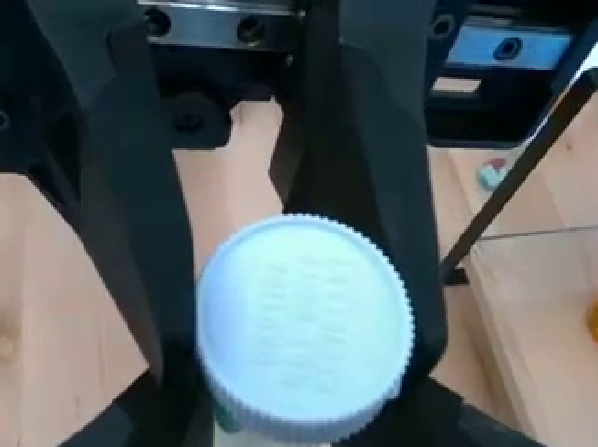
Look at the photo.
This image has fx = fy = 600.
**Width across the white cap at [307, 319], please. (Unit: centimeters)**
about 2.4 cm

